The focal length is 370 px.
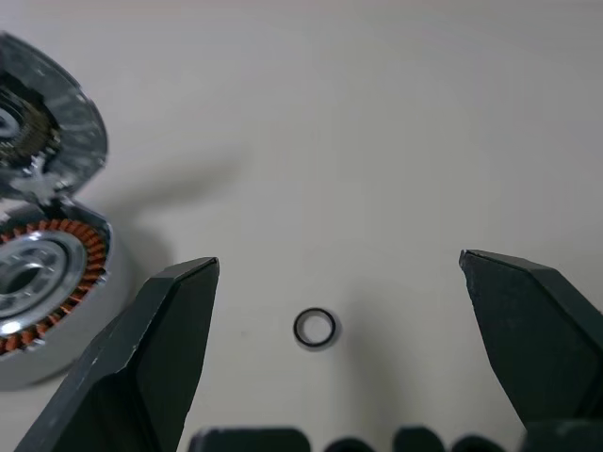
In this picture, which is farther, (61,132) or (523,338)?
(61,132)

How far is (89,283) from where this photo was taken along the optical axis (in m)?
0.179

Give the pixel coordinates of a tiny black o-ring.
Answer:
(315, 328)

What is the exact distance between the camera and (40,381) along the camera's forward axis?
6.68 inches

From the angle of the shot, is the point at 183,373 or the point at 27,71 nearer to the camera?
the point at 183,373

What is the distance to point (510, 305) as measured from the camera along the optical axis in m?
0.080

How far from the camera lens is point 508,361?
0.080 m

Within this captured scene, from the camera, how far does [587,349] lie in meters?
0.060

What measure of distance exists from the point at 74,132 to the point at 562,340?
205 mm

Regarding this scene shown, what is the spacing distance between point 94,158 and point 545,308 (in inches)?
7.96

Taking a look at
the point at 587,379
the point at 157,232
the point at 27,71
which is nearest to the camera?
the point at 587,379

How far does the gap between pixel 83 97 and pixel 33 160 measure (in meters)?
0.048

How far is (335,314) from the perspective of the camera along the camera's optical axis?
17.5 centimetres

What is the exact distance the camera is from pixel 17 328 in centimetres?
16.2

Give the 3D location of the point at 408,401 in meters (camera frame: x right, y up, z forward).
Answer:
(0.044, -0.069, 0.144)

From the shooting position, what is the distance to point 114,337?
6.2cm

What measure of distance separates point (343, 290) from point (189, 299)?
0.372 feet

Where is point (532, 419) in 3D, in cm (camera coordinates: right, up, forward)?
(4.7, -3.9, 7.2)
